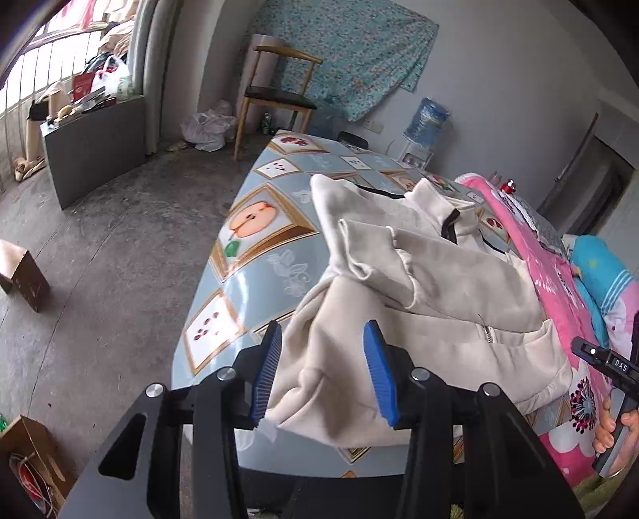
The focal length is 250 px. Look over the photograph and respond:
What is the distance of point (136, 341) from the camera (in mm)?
524

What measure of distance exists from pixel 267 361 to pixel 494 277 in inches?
16.68

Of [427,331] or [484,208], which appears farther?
[484,208]

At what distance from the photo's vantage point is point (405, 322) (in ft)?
0.72

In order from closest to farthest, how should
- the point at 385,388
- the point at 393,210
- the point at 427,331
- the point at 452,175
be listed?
the point at 385,388, the point at 427,331, the point at 393,210, the point at 452,175

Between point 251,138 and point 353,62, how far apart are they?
3.244ft

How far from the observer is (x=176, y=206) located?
35.40 inches

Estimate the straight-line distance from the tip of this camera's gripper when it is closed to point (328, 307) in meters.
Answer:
0.06

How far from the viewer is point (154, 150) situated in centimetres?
106.9

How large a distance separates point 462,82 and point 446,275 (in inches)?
82.42

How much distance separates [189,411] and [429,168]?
233.5 cm

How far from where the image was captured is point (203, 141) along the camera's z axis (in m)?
1.23

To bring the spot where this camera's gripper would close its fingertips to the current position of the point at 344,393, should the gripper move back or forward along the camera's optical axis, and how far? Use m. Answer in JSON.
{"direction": "forward", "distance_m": 0.022}

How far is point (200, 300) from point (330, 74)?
193.9cm

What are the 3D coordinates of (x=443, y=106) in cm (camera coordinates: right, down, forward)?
(94.3, -124.1, 139.9)

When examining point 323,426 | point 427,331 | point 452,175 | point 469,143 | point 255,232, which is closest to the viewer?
point 323,426

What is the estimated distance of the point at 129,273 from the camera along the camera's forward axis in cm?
63.7

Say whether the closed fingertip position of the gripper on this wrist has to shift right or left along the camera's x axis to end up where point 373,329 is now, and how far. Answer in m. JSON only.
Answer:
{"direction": "right", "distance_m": 0.024}

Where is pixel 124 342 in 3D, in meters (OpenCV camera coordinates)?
(-0.550, 0.209, 0.505)

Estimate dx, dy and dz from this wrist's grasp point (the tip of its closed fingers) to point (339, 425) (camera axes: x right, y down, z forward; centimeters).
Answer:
(1.3, 6.9, 0.8)

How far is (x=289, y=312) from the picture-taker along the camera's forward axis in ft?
0.70

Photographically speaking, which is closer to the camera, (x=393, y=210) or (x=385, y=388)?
(x=385, y=388)

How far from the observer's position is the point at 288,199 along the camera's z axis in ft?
1.08

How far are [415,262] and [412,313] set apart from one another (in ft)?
0.24

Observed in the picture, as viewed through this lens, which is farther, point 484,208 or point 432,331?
point 484,208

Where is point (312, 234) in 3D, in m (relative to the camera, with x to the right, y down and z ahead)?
(-0.008, -0.041, 0.292)

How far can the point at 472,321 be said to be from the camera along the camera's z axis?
0.25 m
